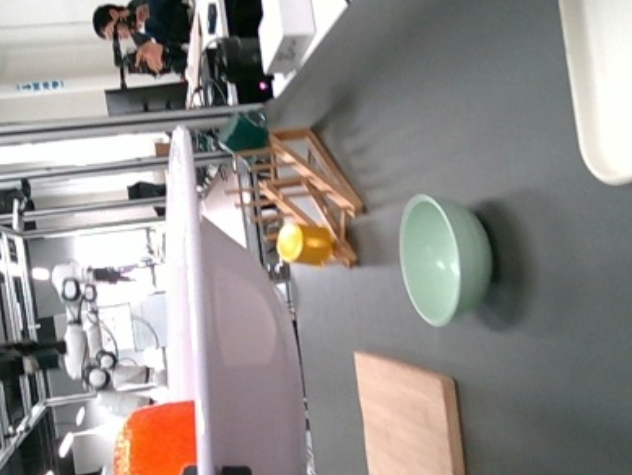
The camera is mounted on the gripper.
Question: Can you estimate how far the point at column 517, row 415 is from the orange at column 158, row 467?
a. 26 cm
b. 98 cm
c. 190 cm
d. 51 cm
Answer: d. 51 cm

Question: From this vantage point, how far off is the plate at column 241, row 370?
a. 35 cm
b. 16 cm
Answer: b. 16 cm

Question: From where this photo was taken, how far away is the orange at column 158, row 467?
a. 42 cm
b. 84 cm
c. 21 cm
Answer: c. 21 cm

